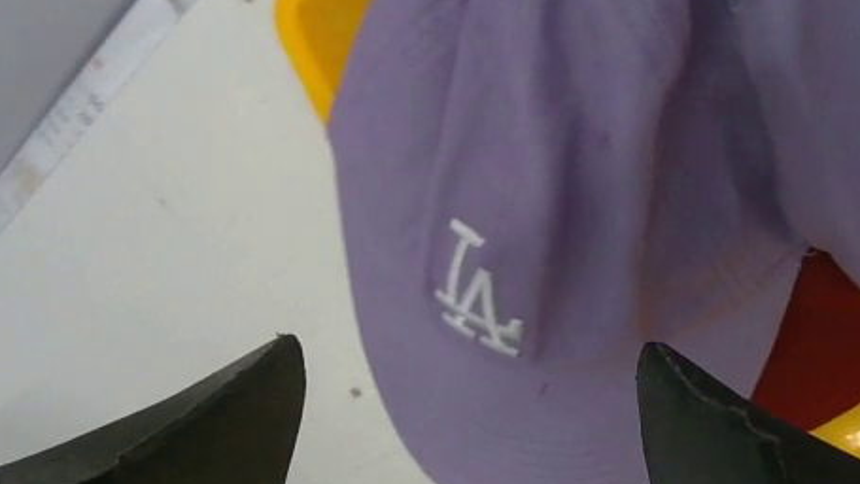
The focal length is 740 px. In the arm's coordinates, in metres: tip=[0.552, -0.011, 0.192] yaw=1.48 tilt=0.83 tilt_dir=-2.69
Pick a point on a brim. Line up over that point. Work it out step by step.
Brim: at (533, 445)
Going straight down, the gripper lands at: (595, 294)
Gap right in the image ≈ -0.034 m
Gap up in the image ≈ -0.066 m
Image right, in the arm's axes = (cos(yaw), sin(yaw)) = (cos(1.48), sin(1.48)) = (0.091, 0.996)
Image up, in the arm's axes = (-sin(yaw), cos(yaw)) = (-0.996, 0.091)
Move = gap right · image right + gap up · image up = -0.034 · (0.091, 0.996) + (-0.066) · (-0.996, 0.091) = (0.063, -0.040) m
Goal = tip + move = (0.552, -0.011) + (0.063, -0.040) = (0.615, -0.051) m
Length of the move = √(0.063² + (-0.040)²) = 0.075 m
Lined up to begin with (within 0.02 m)? 0.075 ≥ 0.02, so no
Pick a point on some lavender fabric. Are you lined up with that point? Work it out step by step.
Lavender fabric: at (653, 67)
Going straight down, the gripper lands at: (595, 294)
Gap right in the image ≈ 0.021 m
Gap up in the image ≈ 0.060 m
Image right, in the arm's axes = (cos(yaw), sin(yaw)) = (cos(1.48), sin(1.48)) = (0.091, 0.996)
Image up, in the arm's axes = (-sin(yaw), cos(yaw)) = (-0.996, 0.091)
Move = gap right · image right + gap up · image up = 0.021 · (0.091, 0.996) + 0.060 · (-0.996, 0.091) = (-0.058, 0.026) m
Goal = tip + move = (0.552, -0.011) + (-0.058, 0.026) = (0.494, 0.015) m
Length of the move = √((-0.058)² + 0.026²) = 0.064 m
Lined up (within 0.02 m)? 0.064 ≥ 0.02, so no
